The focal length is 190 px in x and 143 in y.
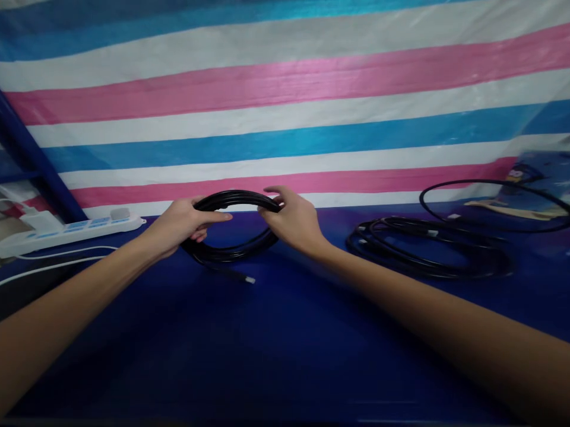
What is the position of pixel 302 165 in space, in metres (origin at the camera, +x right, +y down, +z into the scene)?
(0.037, -0.149, 0.462)

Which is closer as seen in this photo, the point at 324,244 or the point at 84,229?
the point at 324,244

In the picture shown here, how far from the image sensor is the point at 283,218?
24.0cm

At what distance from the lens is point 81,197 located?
1.250 feet

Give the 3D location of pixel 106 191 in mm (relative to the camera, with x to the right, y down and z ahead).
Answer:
(-455, -77, 389)

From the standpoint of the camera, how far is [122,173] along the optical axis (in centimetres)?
37.4

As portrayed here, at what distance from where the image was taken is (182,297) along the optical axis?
23.1cm

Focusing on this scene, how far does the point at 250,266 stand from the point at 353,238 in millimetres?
181

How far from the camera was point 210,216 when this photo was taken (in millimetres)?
198

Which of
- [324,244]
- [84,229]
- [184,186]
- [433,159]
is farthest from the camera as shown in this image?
[433,159]

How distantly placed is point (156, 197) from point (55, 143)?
0.252 meters

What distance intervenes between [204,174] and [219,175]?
0.038 meters

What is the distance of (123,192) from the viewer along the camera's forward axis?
403 mm

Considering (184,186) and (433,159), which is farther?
(433,159)

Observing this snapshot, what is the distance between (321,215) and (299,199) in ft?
1.180

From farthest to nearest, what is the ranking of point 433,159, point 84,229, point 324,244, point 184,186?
1. point 433,159
2. point 184,186
3. point 84,229
4. point 324,244

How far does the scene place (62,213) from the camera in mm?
342

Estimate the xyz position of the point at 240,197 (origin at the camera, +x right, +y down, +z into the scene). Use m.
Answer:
(-0.056, -0.027, 0.228)

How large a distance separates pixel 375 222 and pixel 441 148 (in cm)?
27.8

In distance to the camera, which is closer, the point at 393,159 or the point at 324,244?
the point at 324,244

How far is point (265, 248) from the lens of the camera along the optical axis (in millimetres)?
300

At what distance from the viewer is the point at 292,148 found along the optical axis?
1.429 feet

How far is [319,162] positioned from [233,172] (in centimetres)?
20.3
